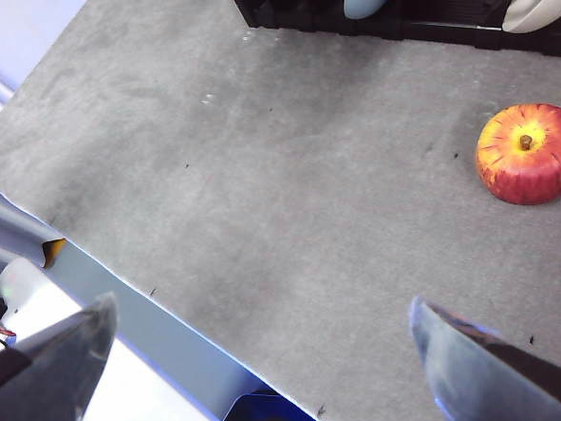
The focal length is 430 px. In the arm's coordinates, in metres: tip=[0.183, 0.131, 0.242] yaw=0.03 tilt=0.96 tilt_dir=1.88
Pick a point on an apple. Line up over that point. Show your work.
Apple: pixel (522, 155)
Where the gripper would land: (379, 412)
Gap right in the picture ≈ 0.128 m
Gap up in the picture ≈ 0.150 m
Picture right, in the arm's axes = (cos(yaw), sin(yaw)) = (cos(0.03), sin(0.03)) = (1.000, 0.030)
Picture up, in the arm's axes = (-sin(yaw), cos(yaw)) = (-0.030, 1.000)
Move = gap right × picture right + gap up × picture up = 0.128 × (1.000, 0.030) + 0.150 × (-0.030, 1.000) = (0.123, 0.154) m
New position = tip + move = (0.183, 0.131) + (0.123, 0.154) = (0.306, 0.285) m
Distance to move = √(0.123² + 0.154²) = 0.197 m
Lined up before the move (within 0.02 m)? 0.197 ≥ 0.02, so no
